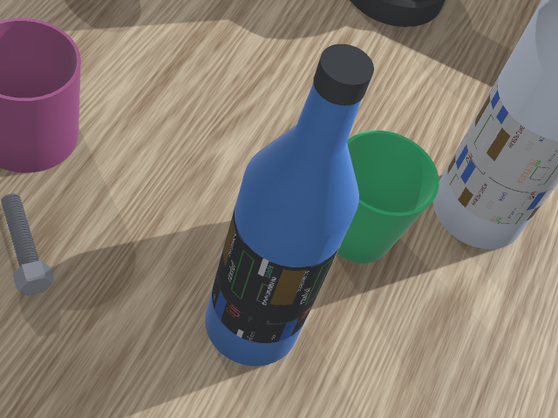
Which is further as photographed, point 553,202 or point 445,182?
point 553,202

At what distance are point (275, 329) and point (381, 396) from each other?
11.6 centimetres

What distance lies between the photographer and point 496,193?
77.0cm

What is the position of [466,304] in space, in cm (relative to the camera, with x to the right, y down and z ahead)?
(16.1, 8.2, 79.4)

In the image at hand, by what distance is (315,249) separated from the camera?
0.587m

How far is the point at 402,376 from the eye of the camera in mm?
742

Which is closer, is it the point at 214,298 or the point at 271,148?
the point at 271,148

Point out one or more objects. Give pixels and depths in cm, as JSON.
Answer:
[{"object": "bolt", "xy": [27, 256], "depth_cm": 71.6}, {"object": "cup", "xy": [387, 188], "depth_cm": 80.1}]

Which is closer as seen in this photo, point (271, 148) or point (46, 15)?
point (271, 148)

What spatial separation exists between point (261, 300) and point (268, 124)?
0.879 feet

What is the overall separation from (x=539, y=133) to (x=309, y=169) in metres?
0.242

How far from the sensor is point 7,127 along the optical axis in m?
0.734

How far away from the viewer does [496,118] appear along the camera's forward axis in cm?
72.9

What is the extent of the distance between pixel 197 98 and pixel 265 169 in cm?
31.6

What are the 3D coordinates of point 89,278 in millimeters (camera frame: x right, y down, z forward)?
(-151, 55, 737)

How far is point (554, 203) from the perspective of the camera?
0.879 meters

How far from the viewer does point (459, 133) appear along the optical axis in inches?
35.70

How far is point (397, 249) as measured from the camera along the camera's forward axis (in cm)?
81.2
